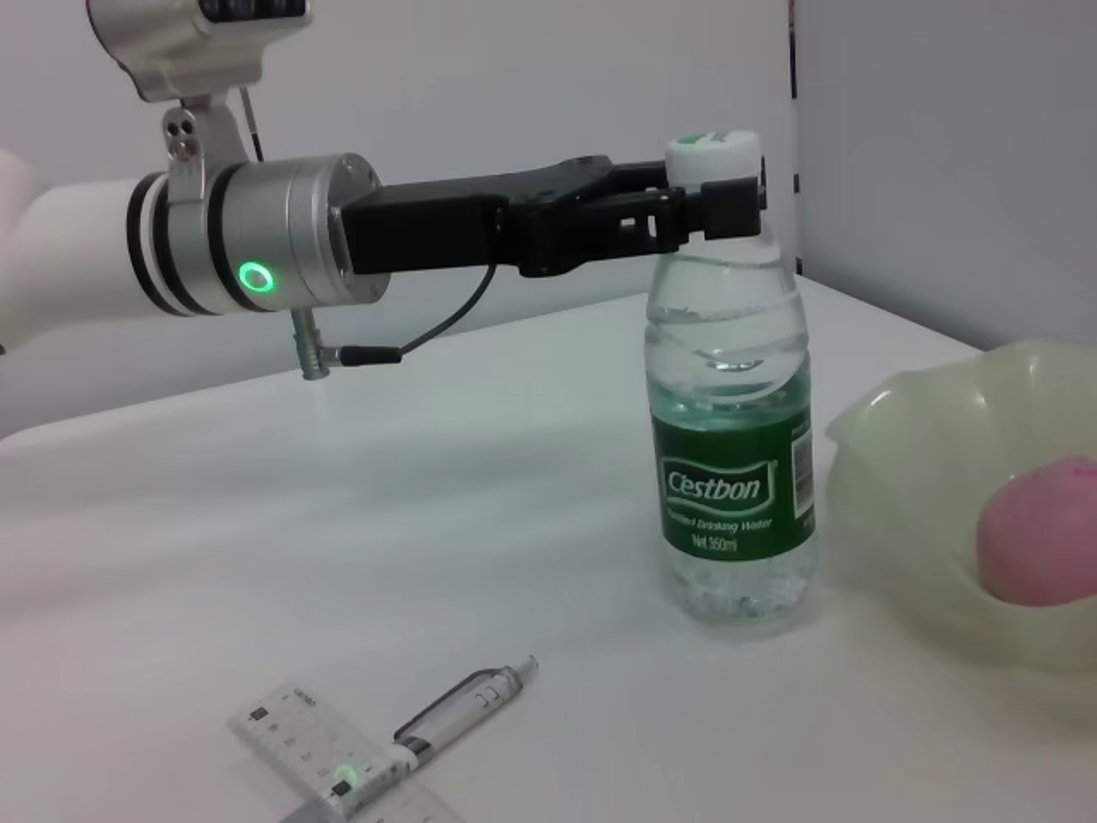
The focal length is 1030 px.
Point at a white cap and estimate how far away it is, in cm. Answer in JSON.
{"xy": [712, 153], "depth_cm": 33.8}
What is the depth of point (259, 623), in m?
0.451
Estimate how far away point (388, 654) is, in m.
0.419
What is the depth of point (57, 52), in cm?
65.3
